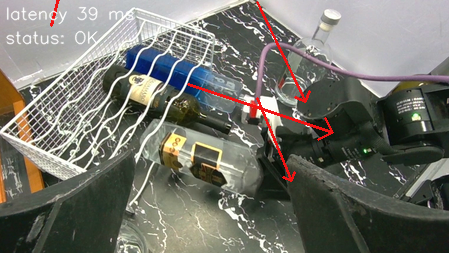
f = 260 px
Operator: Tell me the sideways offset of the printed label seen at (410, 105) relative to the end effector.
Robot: right 22.2 cm
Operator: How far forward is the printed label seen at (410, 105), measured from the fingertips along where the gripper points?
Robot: 11.2 cm
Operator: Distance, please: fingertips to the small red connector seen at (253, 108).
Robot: 20.4 cm
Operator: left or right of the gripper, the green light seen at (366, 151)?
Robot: right
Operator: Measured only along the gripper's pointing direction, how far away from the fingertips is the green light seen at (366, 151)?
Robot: 9.3 cm
